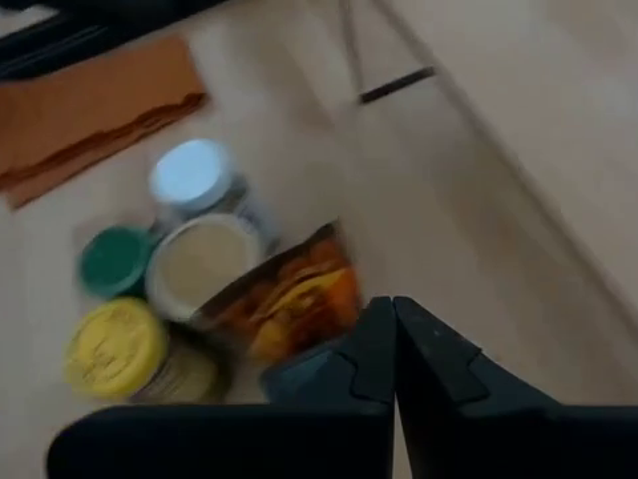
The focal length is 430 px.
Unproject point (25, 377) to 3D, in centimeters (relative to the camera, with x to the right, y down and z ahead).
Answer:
(-22.8, 10.8, 35.1)

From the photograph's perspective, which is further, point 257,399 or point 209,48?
point 209,48

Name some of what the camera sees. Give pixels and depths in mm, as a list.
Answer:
- packet (289, 300): 235 mm

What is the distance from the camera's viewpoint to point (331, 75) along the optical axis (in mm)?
434

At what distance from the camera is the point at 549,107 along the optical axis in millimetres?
187

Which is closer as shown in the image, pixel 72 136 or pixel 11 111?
pixel 72 136

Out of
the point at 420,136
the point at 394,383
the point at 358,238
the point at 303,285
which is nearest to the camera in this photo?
the point at 394,383

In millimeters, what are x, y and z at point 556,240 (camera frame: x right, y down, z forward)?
(178, 1, 309)

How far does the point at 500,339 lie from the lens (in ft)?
0.938

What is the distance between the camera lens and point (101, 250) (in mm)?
252

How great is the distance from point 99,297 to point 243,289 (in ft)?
0.284

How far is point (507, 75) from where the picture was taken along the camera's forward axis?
0.200 meters

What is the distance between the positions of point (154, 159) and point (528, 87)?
34.9 cm

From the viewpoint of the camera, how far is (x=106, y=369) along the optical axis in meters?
0.216

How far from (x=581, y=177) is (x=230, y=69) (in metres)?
0.394

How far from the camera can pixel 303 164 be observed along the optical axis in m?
0.390

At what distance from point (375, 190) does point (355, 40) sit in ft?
0.625

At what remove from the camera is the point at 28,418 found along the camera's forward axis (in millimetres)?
335
